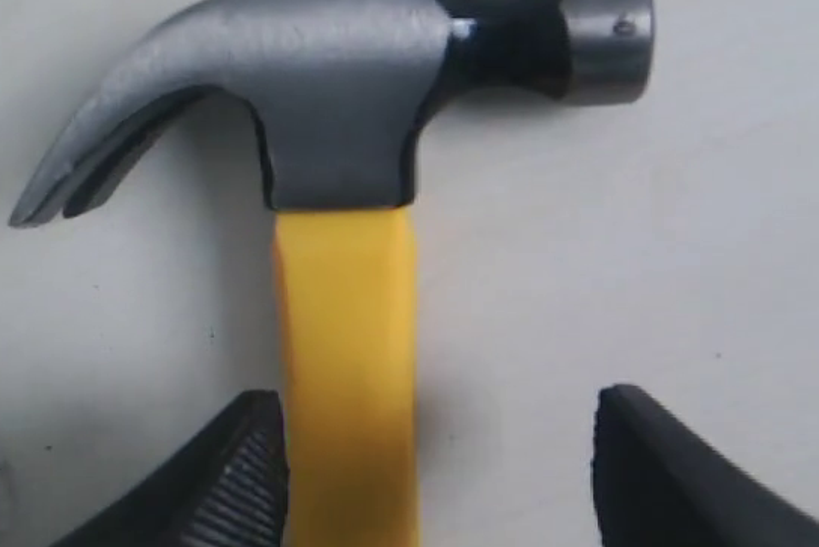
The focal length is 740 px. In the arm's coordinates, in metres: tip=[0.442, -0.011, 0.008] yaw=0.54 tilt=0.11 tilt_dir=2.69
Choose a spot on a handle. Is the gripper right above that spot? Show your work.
Handle: pixel (345, 341)
Where the gripper would land: (438, 346)
Offset right in the picture ≈ -0.015 m
Offset up in the picture ≈ 0.010 m
Picture right, in the arm's axes = (cos(yaw), sin(yaw)) = (cos(0.54), sin(0.54)) = (0.858, 0.514)
Picture up, in the arm's axes = (-sin(yaw), cos(yaw)) = (-0.514, 0.858)
Move = offset right × picture right + offset up × picture up = -0.015 × (0.858, 0.514) + 0.010 × (-0.514, 0.858) = (-0.018, 0.001) m
Goal = tip + move = (0.442, -0.011) + (-0.018, 0.001) = (0.424, -0.010) m
Length of the move = √((-0.018)² + 0.001²) = 0.018 m
Lined up (within 0.02 m)? 0.018 < 0.02, so yes
